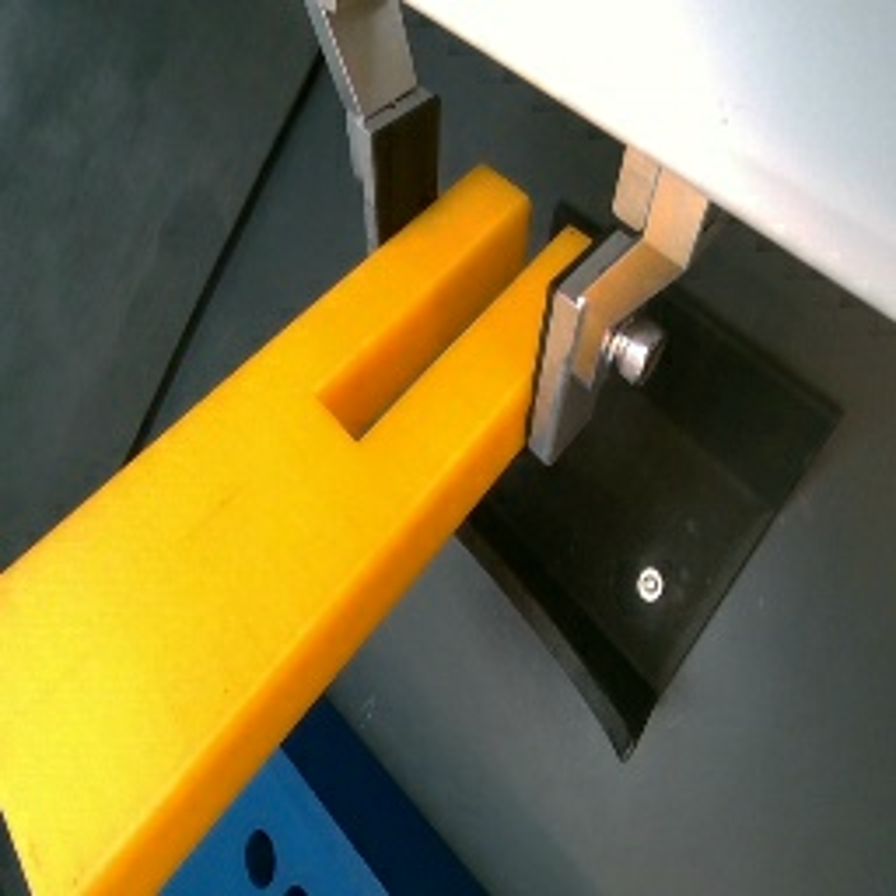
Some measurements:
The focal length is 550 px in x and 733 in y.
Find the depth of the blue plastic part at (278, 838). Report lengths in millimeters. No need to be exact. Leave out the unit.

243

